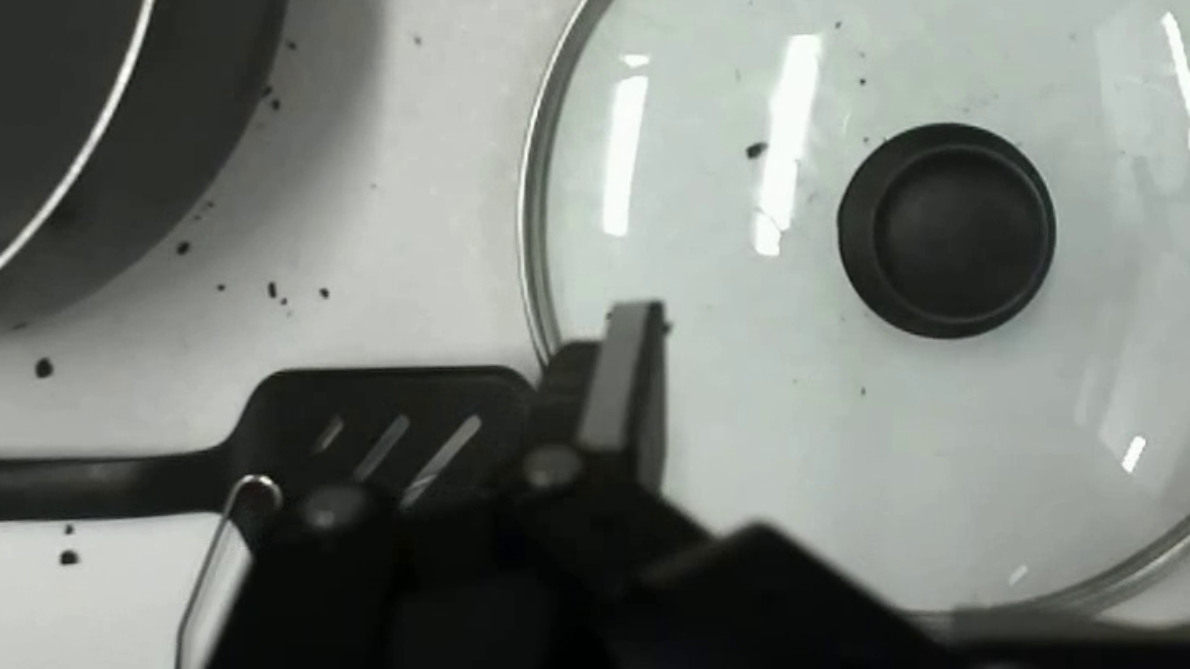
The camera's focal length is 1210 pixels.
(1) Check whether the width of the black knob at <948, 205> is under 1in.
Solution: No.
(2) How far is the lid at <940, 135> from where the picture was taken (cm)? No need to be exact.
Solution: 36cm or so.
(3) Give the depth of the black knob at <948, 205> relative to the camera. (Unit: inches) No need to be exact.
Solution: The camera is 14in from the black knob at <948, 205>.
